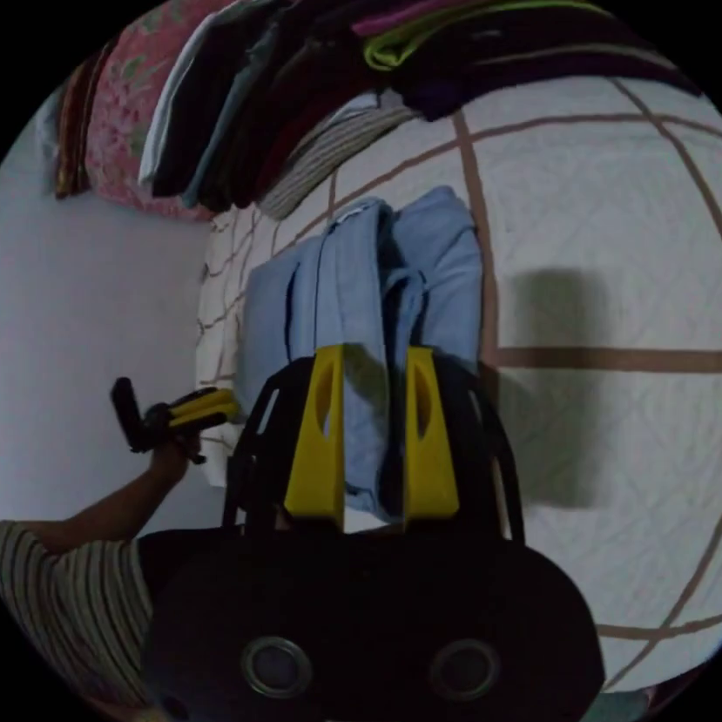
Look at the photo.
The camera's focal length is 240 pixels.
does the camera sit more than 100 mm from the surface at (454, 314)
Yes.
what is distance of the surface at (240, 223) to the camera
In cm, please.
80.7 cm.
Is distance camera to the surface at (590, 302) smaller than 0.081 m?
No.
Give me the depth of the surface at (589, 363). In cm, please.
12.1 cm.
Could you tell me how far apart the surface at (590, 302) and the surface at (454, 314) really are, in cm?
10.6 cm.
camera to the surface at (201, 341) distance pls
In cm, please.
95.9 cm.
